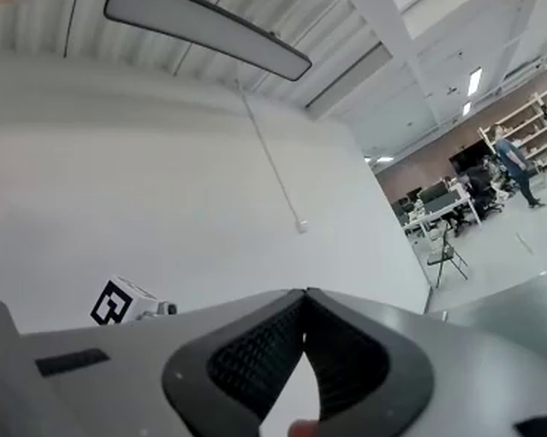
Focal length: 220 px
Prompt: Roughly how far is the white wall located at (133,174) from the spot at (231,183) in the actual scene?
Response: 0.54 m

Prompt: From where the camera is, is the spot at (185,95) the more distant one compared to the marker cube located at (116,304)? Answer yes or no.
Response: yes

Prompt: So how far is the marker cube located at (116,304) from the chair located at (447,253)?
Response: 3.51 m

